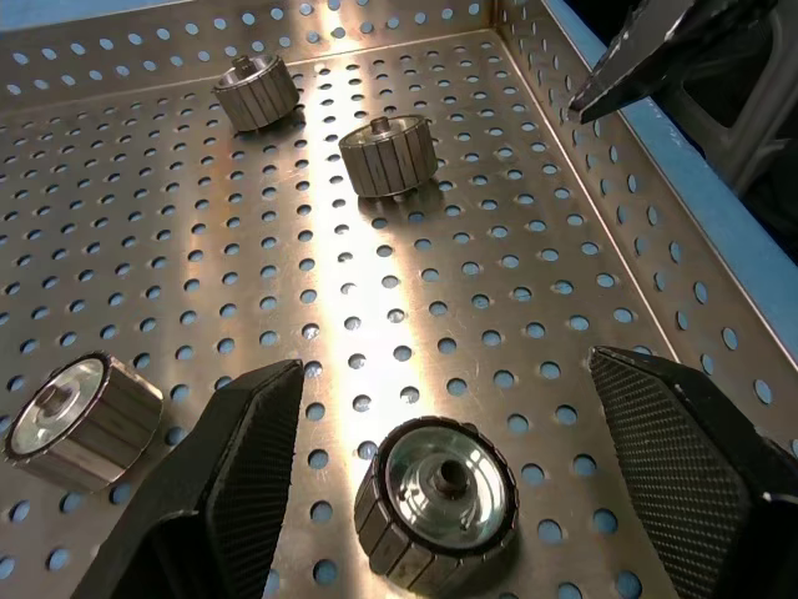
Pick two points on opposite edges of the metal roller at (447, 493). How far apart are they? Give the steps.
True size ≈ 4.2 cm
Edges: (366, 554), (499, 454)
Size in the image = sqrt((499 - 366)^2 + (554 - 454)^2) = 166 px
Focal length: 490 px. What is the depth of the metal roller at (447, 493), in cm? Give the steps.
Depth = focal length * true size / size in the image = 490 * 4.2 / 166 = 12.4 cm
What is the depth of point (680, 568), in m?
0.073
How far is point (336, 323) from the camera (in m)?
0.185
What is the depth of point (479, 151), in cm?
22.9
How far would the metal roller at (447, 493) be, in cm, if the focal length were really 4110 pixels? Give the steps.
Depth = focal length * true size / size in the image = 4110 * 4.2 / 166 = 104.0 cm
